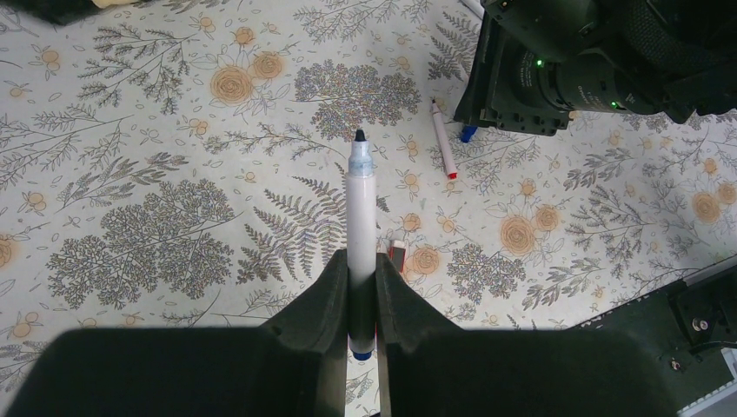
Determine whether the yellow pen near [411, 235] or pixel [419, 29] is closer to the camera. no yellow pen visible
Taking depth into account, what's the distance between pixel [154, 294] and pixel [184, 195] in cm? ~8.8 cm
